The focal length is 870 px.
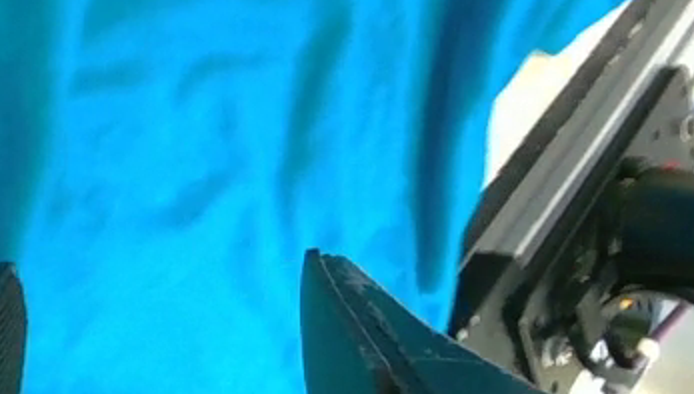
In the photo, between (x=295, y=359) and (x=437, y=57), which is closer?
(x=295, y=359)

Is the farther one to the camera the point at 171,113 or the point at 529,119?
the point at 529,119

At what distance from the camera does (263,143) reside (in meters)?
0.253

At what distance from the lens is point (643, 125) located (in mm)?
463

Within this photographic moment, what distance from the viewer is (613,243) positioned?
0.435 meters

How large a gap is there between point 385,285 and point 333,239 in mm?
32

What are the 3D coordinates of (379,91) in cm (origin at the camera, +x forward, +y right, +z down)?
(29.2, 0.9, -3.5)

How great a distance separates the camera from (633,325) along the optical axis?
1.592ft

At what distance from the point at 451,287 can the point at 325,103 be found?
9.4cm

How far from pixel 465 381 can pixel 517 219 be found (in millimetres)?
302

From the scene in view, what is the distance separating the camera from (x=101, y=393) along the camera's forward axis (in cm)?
21.6

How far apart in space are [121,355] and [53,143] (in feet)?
0.195

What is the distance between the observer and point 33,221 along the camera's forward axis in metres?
0.193

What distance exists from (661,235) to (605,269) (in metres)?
0.029

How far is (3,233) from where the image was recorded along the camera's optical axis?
0.615 ft

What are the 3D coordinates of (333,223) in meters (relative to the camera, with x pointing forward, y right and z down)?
(0.282, -0.006, 0.008)

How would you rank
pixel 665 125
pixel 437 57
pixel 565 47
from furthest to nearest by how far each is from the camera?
pixel 665 125 → pixel 565 47 → pixel 437 57

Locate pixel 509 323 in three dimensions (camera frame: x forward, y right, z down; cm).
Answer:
(38.7, 6.6, 5.3)

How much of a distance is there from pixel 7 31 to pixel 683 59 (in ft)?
1.402

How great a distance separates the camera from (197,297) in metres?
0.238

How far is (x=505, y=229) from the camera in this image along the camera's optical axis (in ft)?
1.268

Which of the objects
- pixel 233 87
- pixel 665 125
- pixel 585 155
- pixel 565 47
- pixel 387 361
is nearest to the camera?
pixel 387 361

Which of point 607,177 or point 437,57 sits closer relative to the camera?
point 437,57
